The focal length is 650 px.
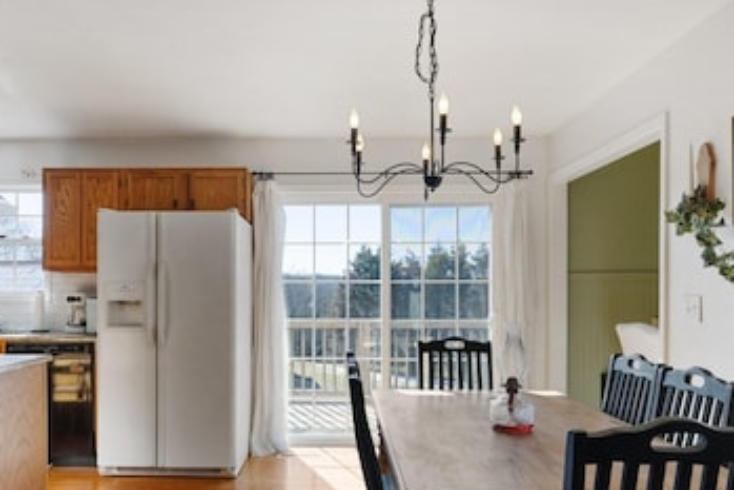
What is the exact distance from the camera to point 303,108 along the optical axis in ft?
13.7

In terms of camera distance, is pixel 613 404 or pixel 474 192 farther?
pixel 474 192

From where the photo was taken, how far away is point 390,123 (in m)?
4.54

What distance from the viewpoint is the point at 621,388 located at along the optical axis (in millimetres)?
2511

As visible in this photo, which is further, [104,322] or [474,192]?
[474,192]

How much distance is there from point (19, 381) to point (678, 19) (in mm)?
3329

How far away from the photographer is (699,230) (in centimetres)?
281

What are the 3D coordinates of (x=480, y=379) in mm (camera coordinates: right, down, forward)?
(583, 707, 3364)

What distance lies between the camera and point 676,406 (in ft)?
6.75

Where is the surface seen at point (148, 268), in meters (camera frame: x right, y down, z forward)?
(-1.41, 0.15, 4.07)

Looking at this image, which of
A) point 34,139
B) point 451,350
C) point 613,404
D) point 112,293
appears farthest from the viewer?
point 34,139

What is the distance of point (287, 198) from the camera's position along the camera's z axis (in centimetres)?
488

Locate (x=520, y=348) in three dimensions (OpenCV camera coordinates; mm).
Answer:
(1087, 750, 4675)

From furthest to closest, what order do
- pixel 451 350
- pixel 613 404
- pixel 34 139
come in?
pixel 34 139 > pixel 451 350 > pixel 613 404

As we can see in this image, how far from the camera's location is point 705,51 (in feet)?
9.90

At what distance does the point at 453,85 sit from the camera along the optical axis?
385 cm

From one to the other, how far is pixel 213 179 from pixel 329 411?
1920 mm

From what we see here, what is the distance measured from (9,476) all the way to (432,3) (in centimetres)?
267

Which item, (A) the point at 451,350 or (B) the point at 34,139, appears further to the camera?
(B) the point at 34,139

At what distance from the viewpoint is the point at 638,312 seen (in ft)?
16.2

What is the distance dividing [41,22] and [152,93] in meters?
0.98

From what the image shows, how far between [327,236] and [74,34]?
7.78ft

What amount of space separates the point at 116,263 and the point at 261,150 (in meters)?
1.41
